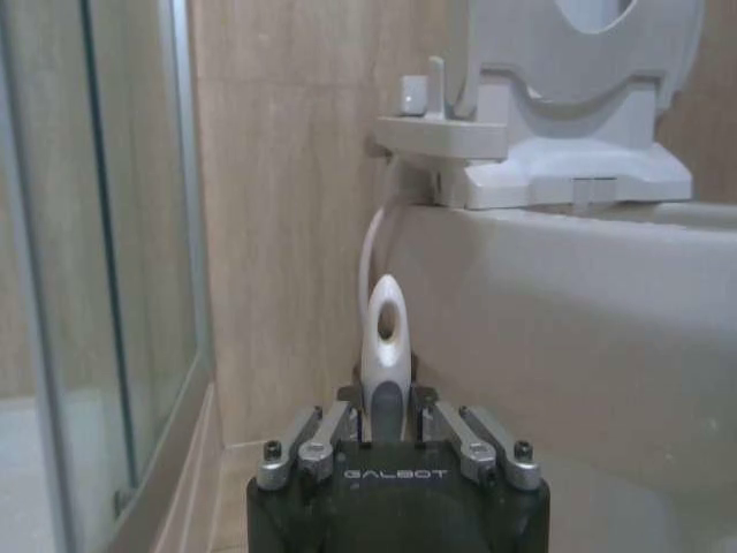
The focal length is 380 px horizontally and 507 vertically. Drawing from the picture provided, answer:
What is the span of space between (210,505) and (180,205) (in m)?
0.42

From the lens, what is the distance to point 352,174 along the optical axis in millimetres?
842

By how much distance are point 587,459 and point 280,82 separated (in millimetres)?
736

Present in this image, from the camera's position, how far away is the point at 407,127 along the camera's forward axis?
0.47 metres

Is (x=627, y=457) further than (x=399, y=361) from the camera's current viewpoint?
Yes

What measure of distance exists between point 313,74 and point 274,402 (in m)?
0.55

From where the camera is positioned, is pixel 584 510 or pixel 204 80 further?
pixel 204 80

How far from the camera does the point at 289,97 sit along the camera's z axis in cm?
79.2

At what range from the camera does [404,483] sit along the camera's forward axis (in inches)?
4.99

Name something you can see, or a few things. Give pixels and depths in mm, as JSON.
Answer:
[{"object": "thin white toilet brush", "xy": [385, 347], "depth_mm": 188}]

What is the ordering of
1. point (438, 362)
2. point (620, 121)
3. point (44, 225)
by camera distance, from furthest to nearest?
point (620, 121) → point (438, 362) → point (44, 225)

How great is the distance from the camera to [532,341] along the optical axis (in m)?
0.40

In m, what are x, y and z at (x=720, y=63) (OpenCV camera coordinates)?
(0.750, -0.358, 0.809)

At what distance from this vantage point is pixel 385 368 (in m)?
0.19

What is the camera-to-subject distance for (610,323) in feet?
1.10

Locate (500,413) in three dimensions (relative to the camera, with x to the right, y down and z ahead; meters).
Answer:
(0.147, 0.114, 0.437)

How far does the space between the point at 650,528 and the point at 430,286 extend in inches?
12.32

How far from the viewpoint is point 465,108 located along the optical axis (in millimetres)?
537
